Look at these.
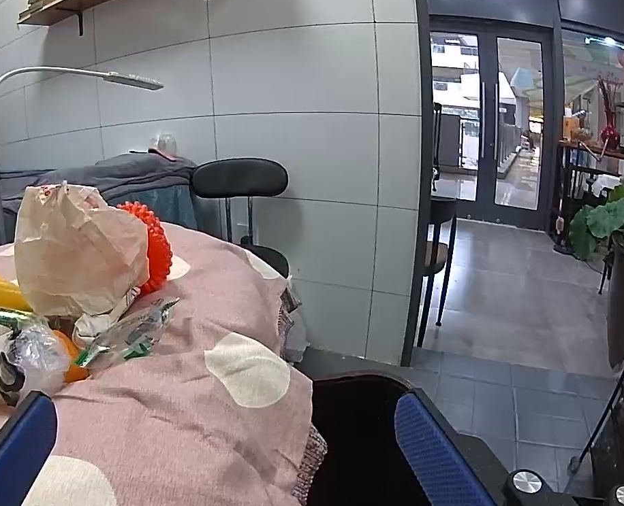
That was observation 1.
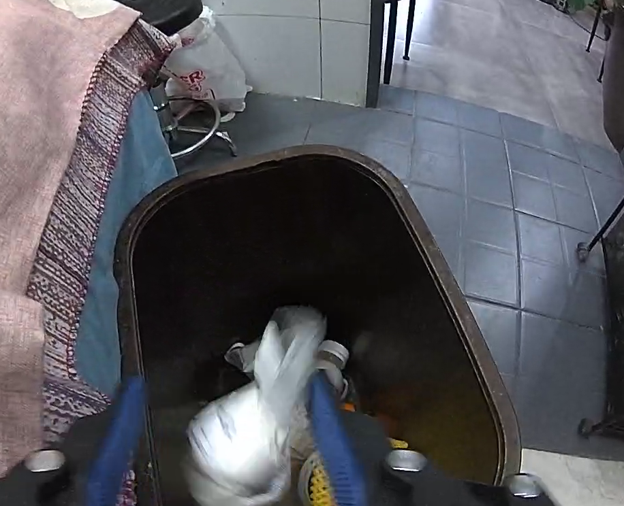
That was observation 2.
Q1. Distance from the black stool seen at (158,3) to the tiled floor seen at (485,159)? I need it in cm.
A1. 93.4 centimetres

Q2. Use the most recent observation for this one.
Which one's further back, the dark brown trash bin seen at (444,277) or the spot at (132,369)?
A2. The dark brown trash bin seen at (444,277)

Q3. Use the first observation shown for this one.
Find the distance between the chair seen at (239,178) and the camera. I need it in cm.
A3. 134.4 centimetres

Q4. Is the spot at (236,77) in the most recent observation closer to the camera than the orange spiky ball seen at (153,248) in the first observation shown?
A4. No

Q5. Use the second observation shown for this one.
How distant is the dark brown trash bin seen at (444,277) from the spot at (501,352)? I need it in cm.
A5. 64.4 centimetres

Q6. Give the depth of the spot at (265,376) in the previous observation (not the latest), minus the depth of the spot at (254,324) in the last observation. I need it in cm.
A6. -20.6 centimetres

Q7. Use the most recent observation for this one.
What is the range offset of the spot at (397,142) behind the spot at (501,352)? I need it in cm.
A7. 35.2 centimetres

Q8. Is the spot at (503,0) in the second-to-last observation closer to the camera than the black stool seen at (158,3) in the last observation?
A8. No

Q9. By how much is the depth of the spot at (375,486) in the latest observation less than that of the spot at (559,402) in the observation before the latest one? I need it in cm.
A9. 117.5 centimetres

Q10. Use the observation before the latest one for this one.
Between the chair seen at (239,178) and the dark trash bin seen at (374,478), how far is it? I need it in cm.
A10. 101.9 centimetres

